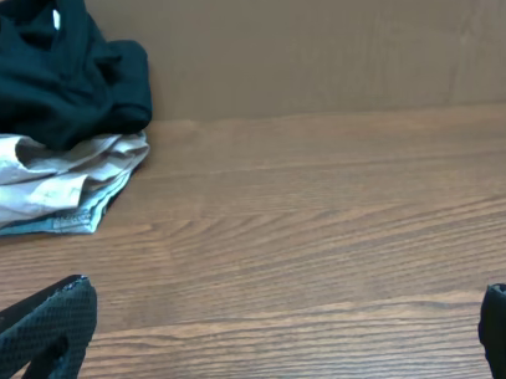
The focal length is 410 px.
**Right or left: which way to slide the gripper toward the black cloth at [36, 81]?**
left

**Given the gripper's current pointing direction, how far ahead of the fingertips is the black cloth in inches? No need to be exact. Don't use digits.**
eleven inches

